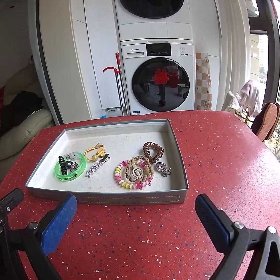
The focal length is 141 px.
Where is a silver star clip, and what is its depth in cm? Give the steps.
Location: (96, 168)
Edges: (85, 176), (109, 155)
Size in the image = √((109 - 85)² + (176 - 155)²) = 32 px
Physical size ≈ 6.5 cm
Depth = focal length · physical size / size in the image = 141 · 6.5 / 32 = 28.6 cm
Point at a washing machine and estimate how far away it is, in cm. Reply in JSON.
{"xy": [157, 79], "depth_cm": 103.5}
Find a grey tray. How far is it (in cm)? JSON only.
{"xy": [105, 198], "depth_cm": 19.7}
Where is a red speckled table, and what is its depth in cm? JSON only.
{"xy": [230, 171], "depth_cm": 23.0}
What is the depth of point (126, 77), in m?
1.04
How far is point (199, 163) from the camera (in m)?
0.26
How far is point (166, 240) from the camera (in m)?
0.16
